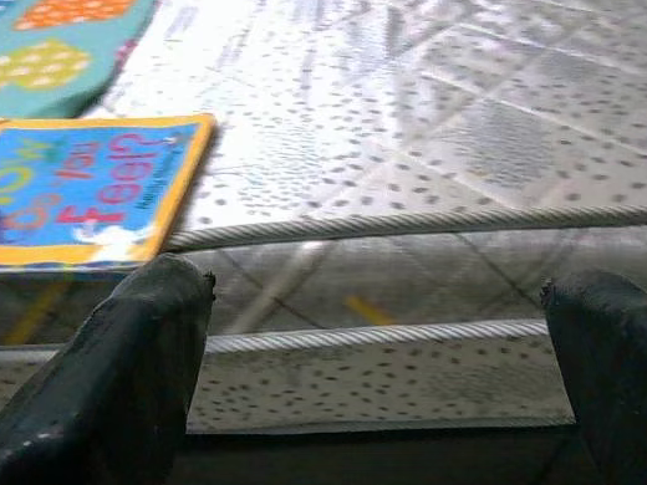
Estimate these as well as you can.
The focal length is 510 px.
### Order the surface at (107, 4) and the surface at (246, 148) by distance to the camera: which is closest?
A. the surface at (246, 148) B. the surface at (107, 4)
A

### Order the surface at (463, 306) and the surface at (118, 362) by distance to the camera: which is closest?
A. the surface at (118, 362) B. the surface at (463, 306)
A

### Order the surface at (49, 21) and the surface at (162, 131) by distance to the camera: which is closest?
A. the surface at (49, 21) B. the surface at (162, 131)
B

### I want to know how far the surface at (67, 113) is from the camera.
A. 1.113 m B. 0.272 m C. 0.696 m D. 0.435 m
D

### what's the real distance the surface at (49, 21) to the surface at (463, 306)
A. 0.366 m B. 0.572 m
B

